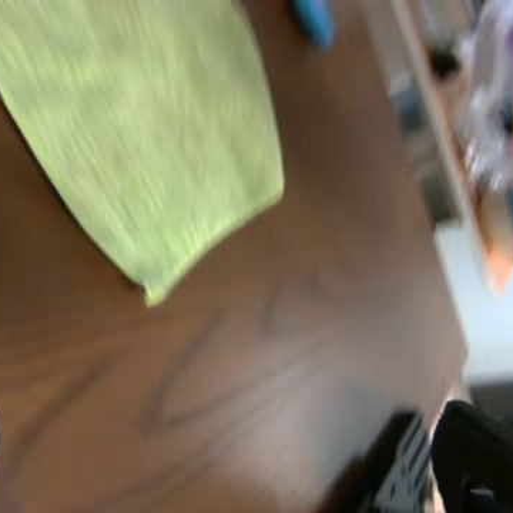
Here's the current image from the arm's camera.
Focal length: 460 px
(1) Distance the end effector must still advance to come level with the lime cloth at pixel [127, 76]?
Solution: 10.6 in
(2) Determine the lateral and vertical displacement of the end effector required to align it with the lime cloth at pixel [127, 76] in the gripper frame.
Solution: 2.3 in to the left and 1.7 in up
